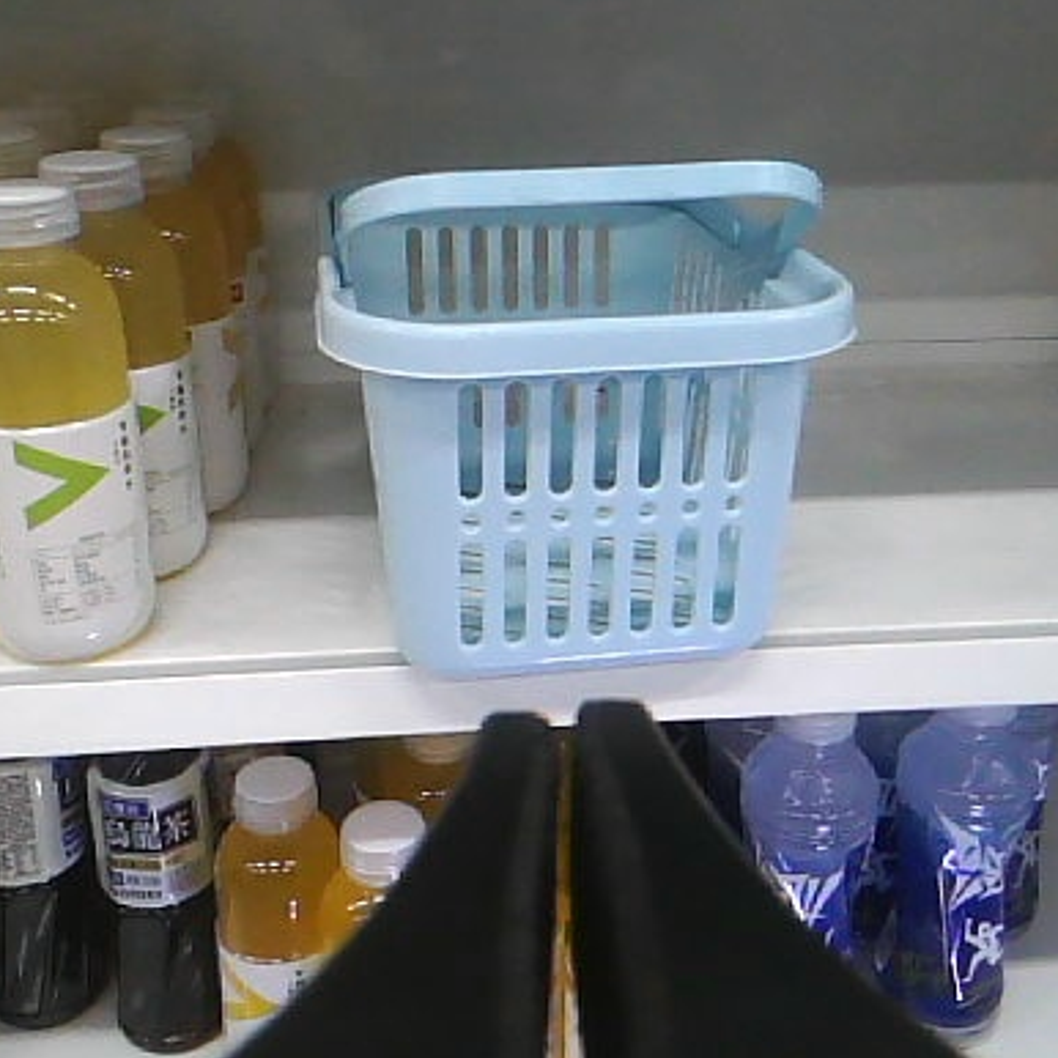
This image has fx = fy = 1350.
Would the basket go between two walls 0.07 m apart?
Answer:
No
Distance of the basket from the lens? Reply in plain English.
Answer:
Measured from the camera, the basket is 0.452 m away.
